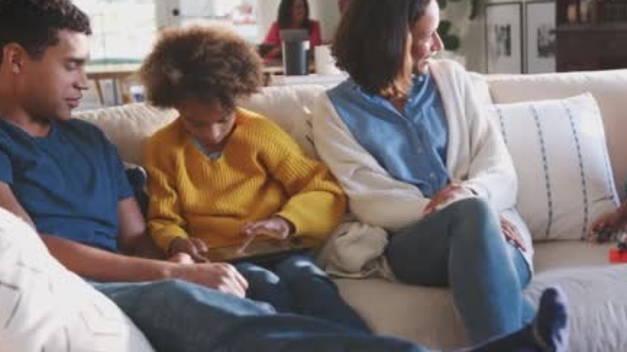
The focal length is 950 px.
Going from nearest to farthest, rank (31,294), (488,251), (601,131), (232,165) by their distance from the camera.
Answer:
(31,294)
(488,251)
(232,165)
(601,131)

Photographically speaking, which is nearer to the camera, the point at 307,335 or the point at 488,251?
the point at 307,335

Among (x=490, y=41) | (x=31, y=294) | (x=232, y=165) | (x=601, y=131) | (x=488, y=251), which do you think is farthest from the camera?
(x=490, y=41)

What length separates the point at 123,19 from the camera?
7.62m

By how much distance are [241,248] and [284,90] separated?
0.56 m

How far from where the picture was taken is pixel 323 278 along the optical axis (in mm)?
1922

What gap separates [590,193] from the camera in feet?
7.91

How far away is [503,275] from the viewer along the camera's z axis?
174cm

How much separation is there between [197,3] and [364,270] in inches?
235

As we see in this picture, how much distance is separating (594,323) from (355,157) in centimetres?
62

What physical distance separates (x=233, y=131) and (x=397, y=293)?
20.3 inches

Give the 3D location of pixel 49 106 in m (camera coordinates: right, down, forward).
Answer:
(-0.52, -0.14, 1.88)

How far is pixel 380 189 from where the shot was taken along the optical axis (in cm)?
210

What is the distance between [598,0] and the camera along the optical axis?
554 centimetres

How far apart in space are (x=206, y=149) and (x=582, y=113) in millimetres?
1038

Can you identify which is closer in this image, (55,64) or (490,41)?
(55,64)

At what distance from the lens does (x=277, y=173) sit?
2112 mm

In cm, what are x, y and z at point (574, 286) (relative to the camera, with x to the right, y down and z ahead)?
(55, 23, 199)

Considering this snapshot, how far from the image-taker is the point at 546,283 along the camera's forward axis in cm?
201

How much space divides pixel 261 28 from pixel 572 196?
5.56 m

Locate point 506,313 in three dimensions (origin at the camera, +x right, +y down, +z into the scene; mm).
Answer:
(349, 249, 1713)

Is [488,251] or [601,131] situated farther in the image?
[601,131]

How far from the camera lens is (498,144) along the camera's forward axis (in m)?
2.23
